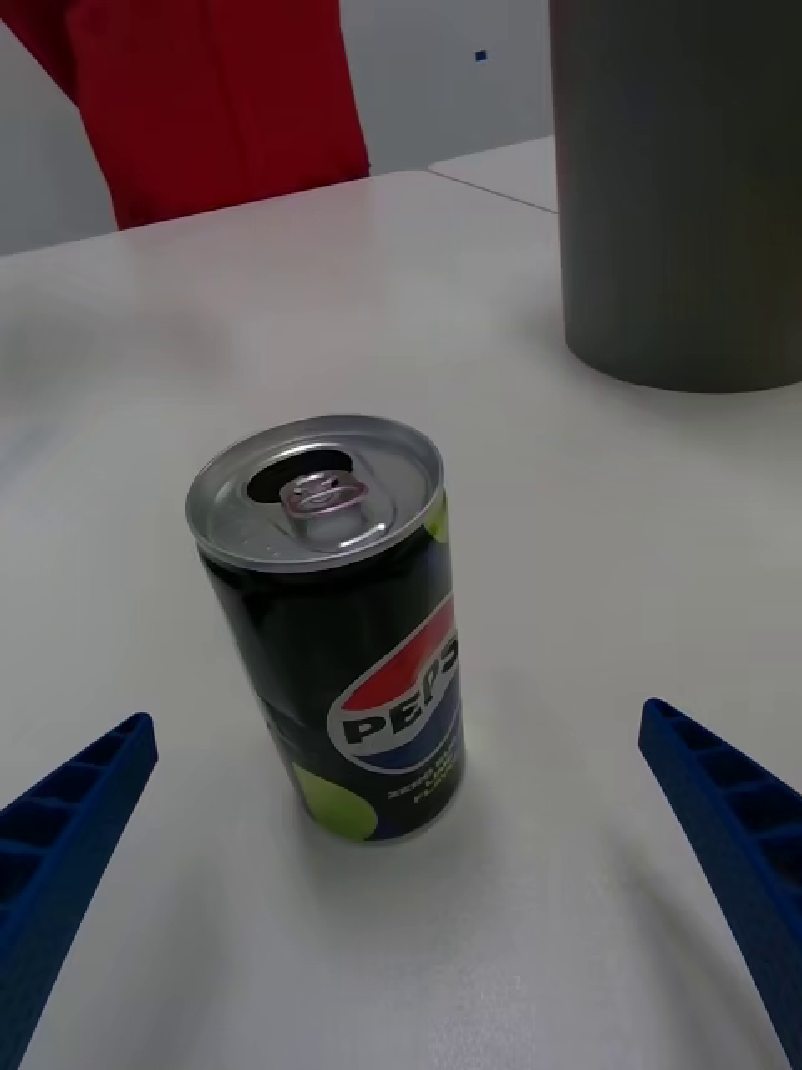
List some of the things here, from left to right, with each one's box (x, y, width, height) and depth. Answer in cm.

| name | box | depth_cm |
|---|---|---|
| black pepsi can | [187, 416, 277, 425] | 11.7 |
| dark gray cylindrical container | [551, 0, 251, 391] | 26.8 |

